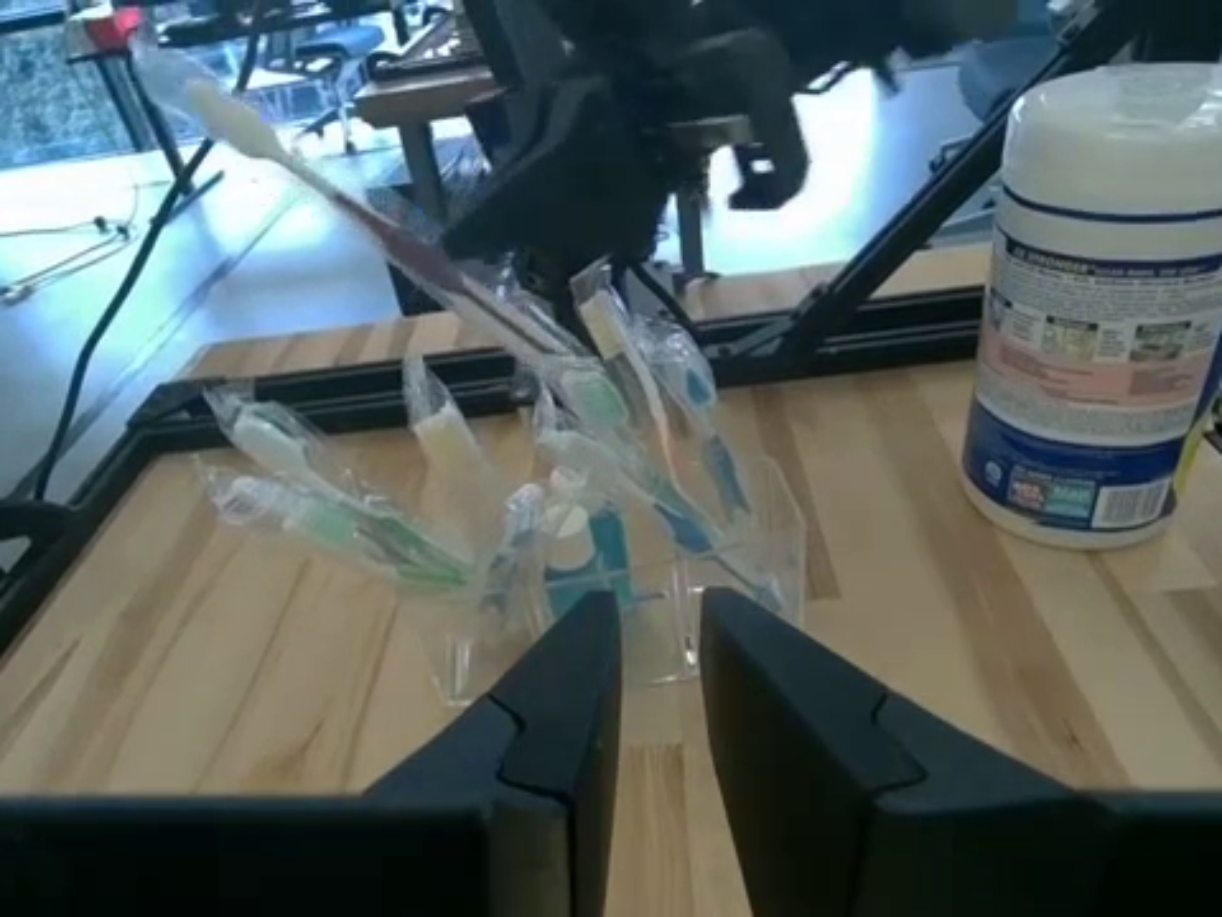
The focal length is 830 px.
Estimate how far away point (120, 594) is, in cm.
51.8
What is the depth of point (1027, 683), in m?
0.370
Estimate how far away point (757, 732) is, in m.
0.081
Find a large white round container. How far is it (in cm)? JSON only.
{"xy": [1149, 143], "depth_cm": 31.0}
